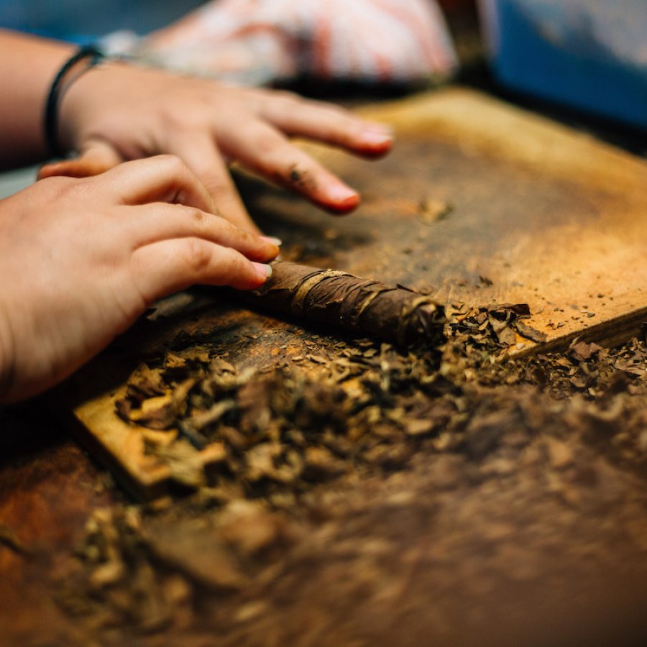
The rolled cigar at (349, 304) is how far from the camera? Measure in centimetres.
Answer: I'd say 37.7 cm.
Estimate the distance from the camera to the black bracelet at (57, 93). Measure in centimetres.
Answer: 51.1 cm.
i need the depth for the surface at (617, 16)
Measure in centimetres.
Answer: It's 51.3 cm away.
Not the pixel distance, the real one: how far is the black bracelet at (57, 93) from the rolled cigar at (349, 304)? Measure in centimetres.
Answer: approx 22.6 cm
